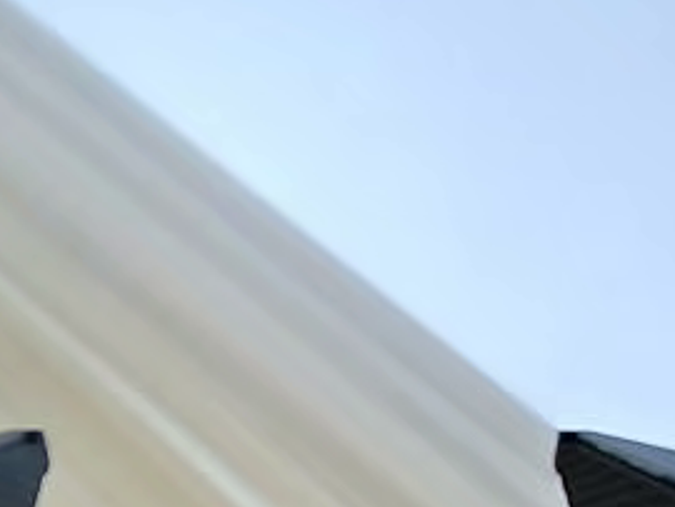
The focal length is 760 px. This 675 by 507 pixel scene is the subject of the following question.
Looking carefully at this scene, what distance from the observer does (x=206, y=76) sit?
59.6 cm

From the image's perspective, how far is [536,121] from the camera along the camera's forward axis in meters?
0.535

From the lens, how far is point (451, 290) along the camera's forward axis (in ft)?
1.837

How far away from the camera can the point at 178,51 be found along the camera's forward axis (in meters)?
0.599

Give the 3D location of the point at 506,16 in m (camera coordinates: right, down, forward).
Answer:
(0.102, -0.144, 0.533)

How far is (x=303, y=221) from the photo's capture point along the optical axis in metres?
0.588

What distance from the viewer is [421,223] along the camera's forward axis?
1.845 ft

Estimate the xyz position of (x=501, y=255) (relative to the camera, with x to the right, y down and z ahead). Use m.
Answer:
(0.110, 0.004, 0.549)

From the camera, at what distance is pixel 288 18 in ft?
1.876

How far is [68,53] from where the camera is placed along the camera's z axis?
609 mm

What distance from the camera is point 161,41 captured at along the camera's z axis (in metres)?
0.600

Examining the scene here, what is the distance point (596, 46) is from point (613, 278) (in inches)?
5.62

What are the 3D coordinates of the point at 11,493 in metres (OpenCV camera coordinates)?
(-0.038, 0.028, 0.082)
